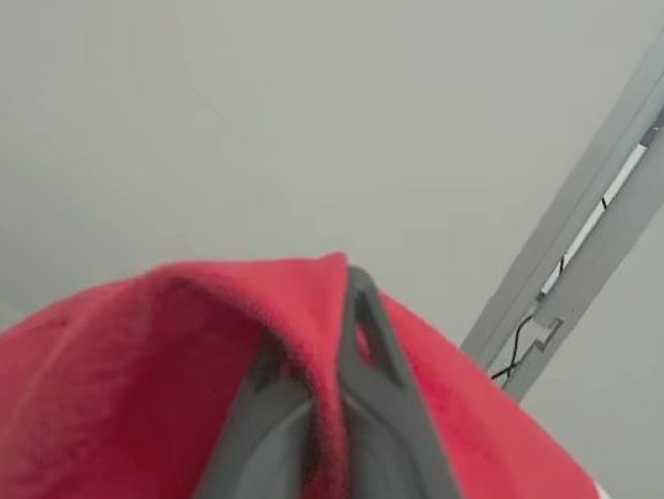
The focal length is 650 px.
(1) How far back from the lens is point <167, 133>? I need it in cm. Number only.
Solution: 66.7
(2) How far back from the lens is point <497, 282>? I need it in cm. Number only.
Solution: 59.1
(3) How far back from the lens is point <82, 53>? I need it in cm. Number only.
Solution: 68.0
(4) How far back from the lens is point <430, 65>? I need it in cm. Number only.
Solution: 57.4
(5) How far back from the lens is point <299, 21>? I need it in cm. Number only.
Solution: 60.3
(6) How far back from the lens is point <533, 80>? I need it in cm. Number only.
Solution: 55.0
